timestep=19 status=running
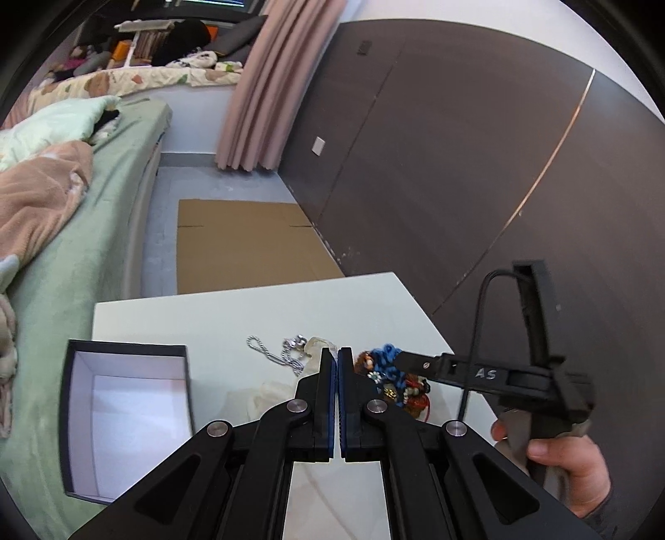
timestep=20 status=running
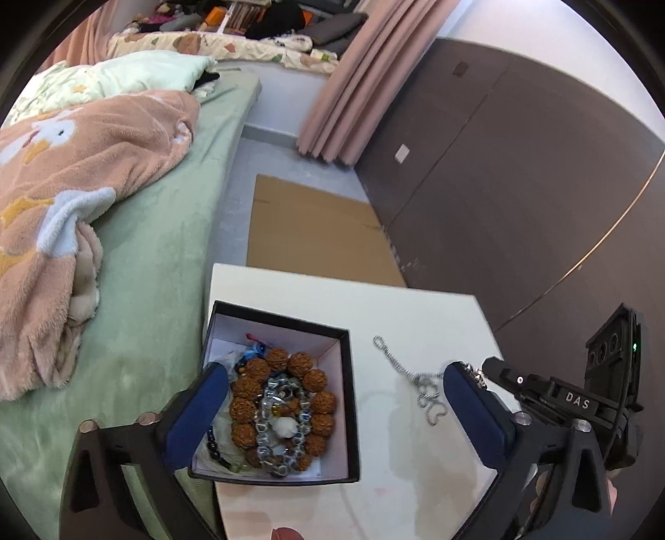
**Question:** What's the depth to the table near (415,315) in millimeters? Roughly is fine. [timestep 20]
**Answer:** approximately 337 mm

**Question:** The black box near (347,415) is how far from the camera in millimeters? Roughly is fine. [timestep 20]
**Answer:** approximately 162 mm

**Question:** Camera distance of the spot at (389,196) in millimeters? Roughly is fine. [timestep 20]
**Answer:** approximately 1283 mm

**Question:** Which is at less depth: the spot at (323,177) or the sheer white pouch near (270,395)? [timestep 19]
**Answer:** the sheer white pouch near (270,395)

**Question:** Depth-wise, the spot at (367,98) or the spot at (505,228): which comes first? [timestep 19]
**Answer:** the spot at (505,228)

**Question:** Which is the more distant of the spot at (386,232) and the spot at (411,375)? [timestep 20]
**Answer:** the spot at (386,232)

